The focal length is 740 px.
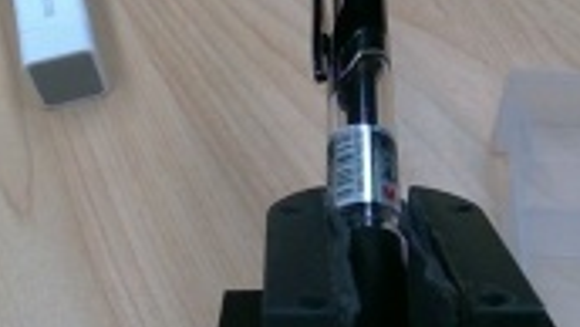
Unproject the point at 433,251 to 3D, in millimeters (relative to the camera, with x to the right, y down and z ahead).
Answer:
(18, 11, 89)

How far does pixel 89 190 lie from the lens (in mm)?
193

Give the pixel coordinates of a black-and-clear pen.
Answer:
[349,8]

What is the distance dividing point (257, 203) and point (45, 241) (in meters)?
0.05

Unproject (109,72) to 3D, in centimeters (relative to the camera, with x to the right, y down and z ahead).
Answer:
(-5.3, -2.6, 21.7)

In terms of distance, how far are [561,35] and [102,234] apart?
14.5 centimetres

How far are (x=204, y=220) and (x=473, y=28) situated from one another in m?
0.10

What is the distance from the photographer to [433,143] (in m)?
0.20

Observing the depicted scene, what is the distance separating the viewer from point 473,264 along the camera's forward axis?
0.08 metres

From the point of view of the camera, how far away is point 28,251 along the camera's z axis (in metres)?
0.18

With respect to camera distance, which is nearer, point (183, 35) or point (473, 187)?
point (473, 187)

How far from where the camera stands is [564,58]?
0.21 m

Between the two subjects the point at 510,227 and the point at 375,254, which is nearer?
the point at 375,254

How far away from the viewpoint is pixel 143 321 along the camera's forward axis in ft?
0.56

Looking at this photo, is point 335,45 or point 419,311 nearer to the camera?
point 419,311

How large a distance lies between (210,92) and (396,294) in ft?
0.43

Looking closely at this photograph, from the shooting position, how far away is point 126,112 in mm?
208

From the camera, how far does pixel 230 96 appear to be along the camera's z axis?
0.690 ft
